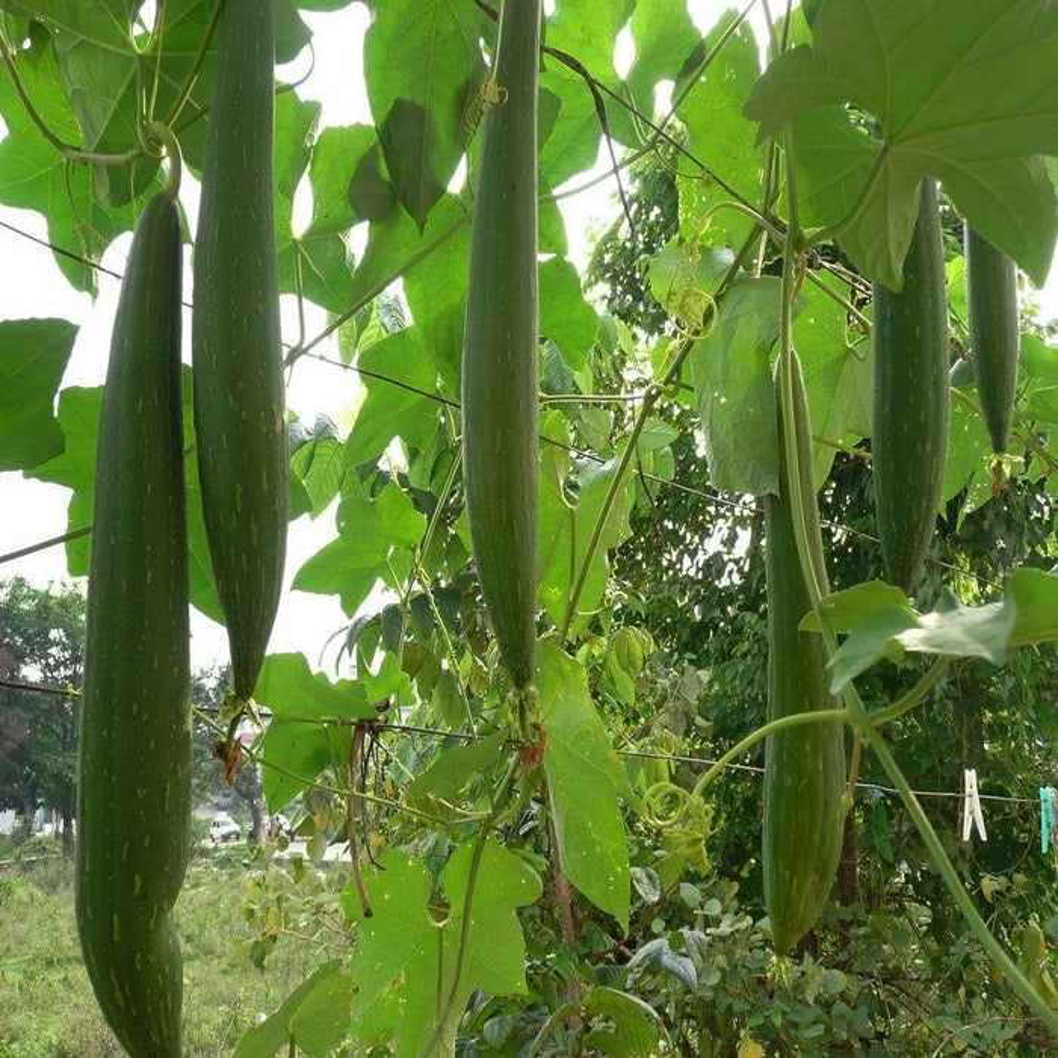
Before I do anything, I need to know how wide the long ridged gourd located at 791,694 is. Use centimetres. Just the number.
5
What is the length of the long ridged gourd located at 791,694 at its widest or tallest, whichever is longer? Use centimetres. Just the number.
45
